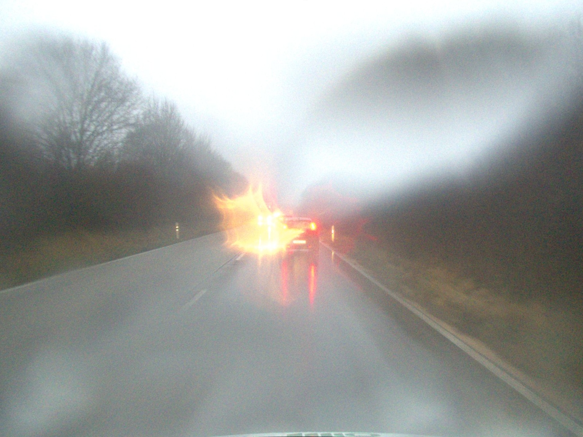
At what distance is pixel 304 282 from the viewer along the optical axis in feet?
76.6

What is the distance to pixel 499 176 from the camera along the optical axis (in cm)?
2162

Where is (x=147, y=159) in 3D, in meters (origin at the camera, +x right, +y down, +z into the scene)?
(-11.43, -4.46, 46.95)

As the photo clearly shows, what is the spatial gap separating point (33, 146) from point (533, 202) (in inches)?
714

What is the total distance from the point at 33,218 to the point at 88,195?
723 centimetres

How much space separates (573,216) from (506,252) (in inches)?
124

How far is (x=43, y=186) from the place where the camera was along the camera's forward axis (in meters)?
24.0

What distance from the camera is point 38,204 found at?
22685mm

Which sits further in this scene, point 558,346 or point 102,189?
point 102,189

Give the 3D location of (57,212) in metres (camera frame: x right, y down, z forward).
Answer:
(-10.18, -0.25, 25.76)

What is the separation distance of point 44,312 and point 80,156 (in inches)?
828

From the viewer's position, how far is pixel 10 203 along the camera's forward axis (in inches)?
821

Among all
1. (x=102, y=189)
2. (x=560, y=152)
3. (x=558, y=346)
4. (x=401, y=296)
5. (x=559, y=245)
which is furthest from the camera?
(x=102, y=189)

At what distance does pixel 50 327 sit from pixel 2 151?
15600mm

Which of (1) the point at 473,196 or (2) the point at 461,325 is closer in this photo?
(2) the point at 461,325

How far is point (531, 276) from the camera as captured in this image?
16.4m

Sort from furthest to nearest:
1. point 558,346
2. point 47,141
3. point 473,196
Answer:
point 47,141 → point 473,196 → point 558,346

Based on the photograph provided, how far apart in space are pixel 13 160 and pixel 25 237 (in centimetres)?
275

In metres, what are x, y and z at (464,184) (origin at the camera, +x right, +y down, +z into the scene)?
(7.57, -1.43, 25.66)

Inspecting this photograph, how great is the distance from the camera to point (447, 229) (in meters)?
27.4

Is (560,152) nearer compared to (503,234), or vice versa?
(560,152)

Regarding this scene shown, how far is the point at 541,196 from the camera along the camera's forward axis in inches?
686

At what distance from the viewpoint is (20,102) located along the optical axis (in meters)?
27.0
